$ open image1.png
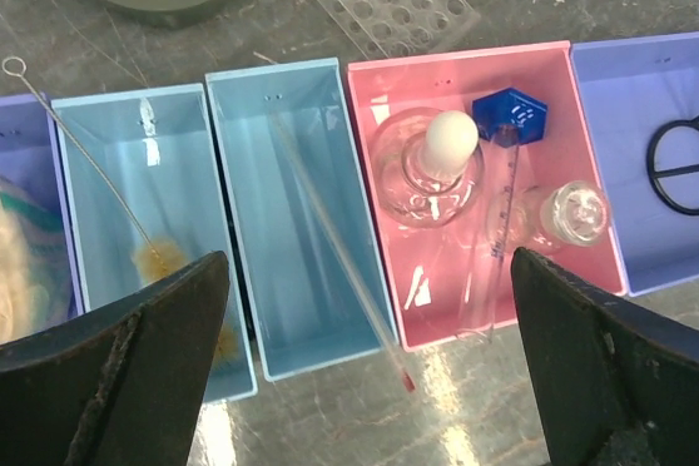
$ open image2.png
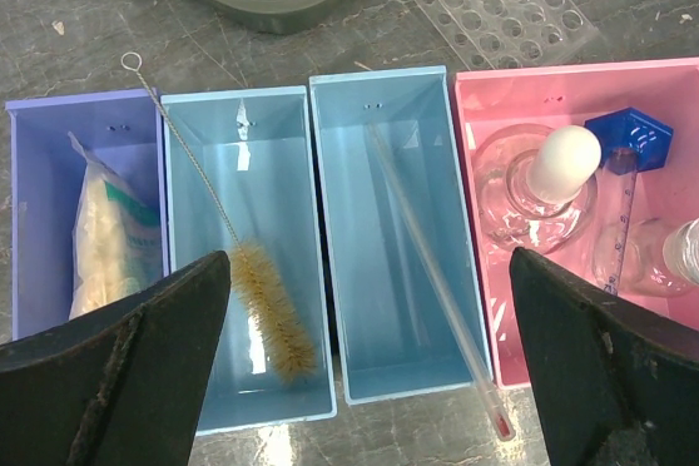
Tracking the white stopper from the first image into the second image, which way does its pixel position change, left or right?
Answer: Right.
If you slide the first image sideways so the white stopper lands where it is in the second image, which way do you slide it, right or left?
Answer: Right.
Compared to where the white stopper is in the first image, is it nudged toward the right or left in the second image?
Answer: Right.
